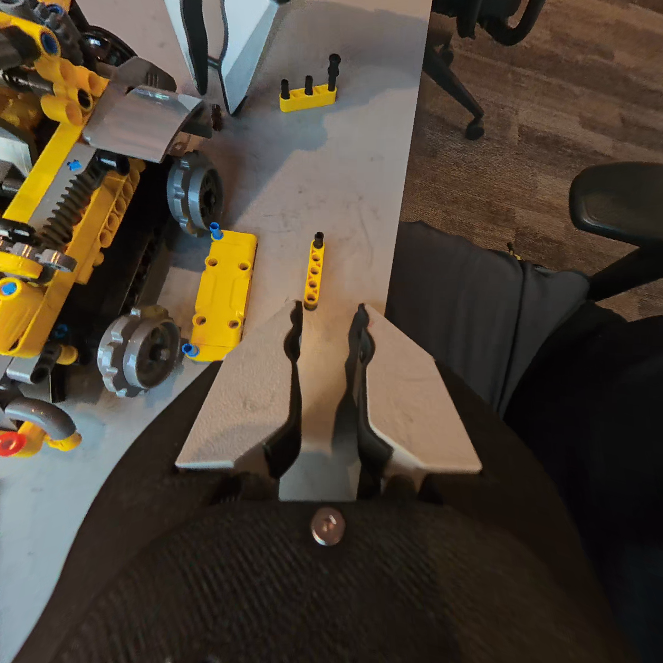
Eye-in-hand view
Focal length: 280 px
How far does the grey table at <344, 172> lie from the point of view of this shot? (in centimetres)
18.2cm

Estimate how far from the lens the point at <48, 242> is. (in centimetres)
9.4cm

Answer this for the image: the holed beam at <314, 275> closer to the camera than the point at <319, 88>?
Yes

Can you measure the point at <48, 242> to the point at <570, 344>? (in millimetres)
355mm

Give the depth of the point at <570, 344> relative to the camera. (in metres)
0.254m

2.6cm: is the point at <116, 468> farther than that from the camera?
Yes

